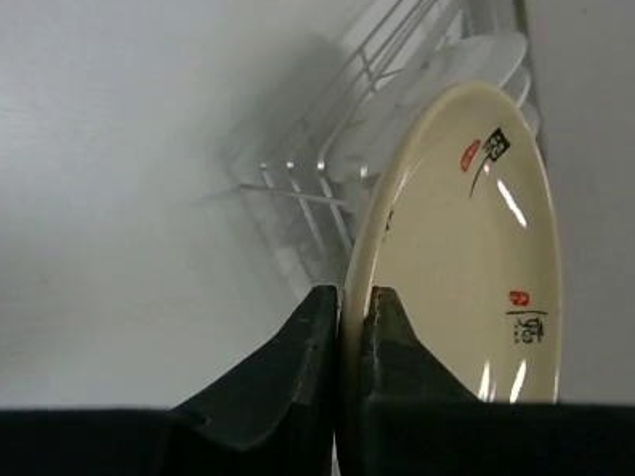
**Question:** How much extra distance from the camera does the plate seen at (475, 271) have compared with pixel (411, 209)?
**Answer:** 3.5 centimetres

**Question:** How much extra distance from the camera does pixel (576, 188) have compared with pixel (550, 311)?
**Answer:** 56.2 centimetres

**Question:** How much extra distance from the camera does pixel (289, 101) have compared with pixel (212, 66)?
**Answer:** 7.5 centimetres

**Question:** How much extra distance from the camera does pixel (371, 151) have compared with pixel (494, 391)?
**Answer:** 17.4 centimetres

**Question:** Work out how far pixel (576, 188) is from the plate seen at (475, 271).
**Answer:** 65.5 centimetres

**Question:** Measure how far pixel (411, 209) and pixel (212, 66) are from each other.
**Answer:** 27.3 centimetres

**Question:** I'm wondering how far pixel (371, 151) is from pixel (550, 311).
**Answer:** 19.2 centimetres

